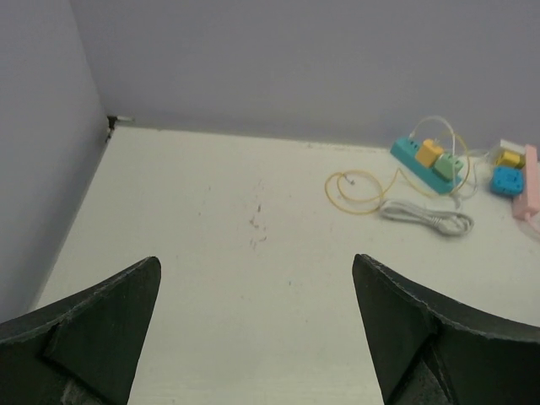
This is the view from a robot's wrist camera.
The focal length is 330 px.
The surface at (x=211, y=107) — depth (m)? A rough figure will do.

0.71m

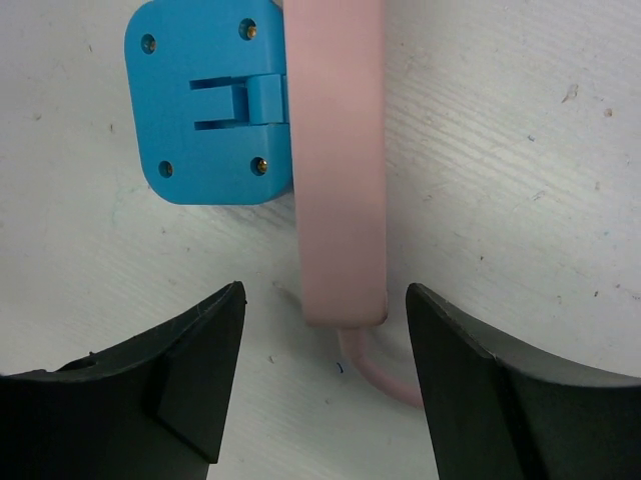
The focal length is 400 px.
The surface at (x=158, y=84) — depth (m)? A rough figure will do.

0.13m

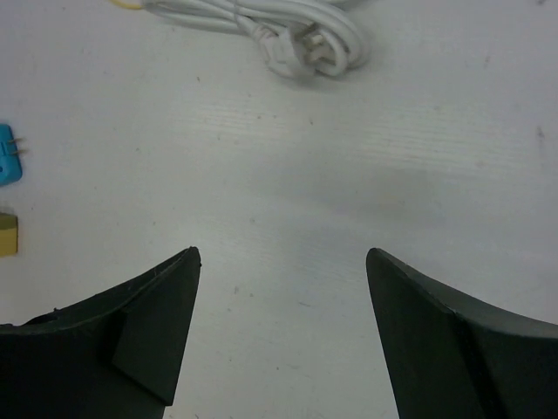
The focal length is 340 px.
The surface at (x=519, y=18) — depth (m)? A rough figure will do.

0.22m

